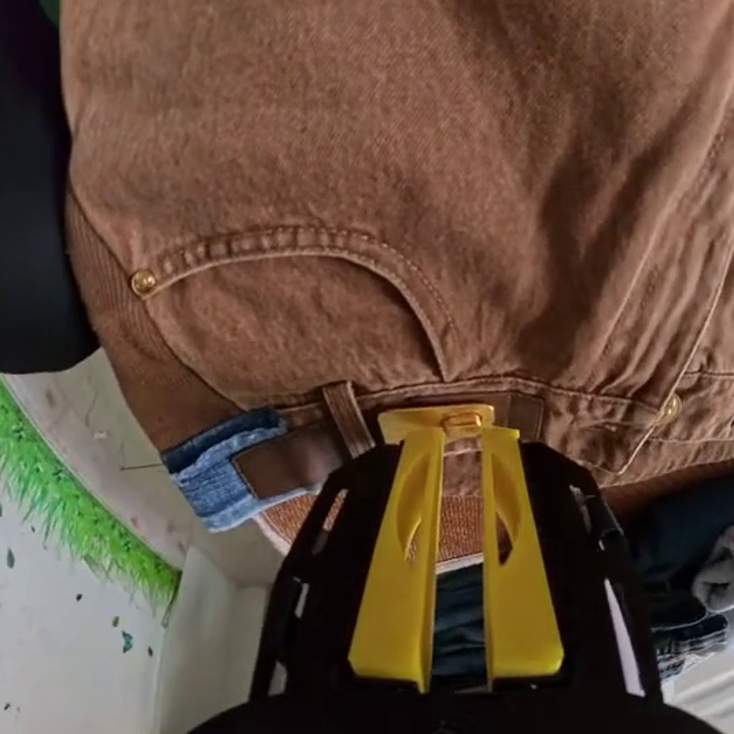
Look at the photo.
Between point (x=336, y=264) and point (x=146, y=509), what's the distance?
A) 1617 cm
B) 195 cm
C) 799 cm
D) 395 cm
B)
What's the z-distance of point (x=185, y=453) from the camera?
A) 27 cm
B) 53 cm
A)
From the camera, how far is point (x=486, y=331)?
A) 10 cm
B) 5 cm
C) 21 cm
C)
Where along the depth axis is point (x=146, y=509), counting from the camera?
A) 94 cm
B) 168 cm
B)
Tell me the distance from the viewpoint to point (x=336, y=264).
A) 20 cm
B) 6 cm
C) 11 cm
A)
Find the depth of point (x=678, y=320).
A) 56 cm
B) 17 cm
C) 31 cm
B)
Depth estimate for point (x=661, y=578), please.
A) 11 cm
B) 31 cm
C) 54 cm
D) 18 cm
B)
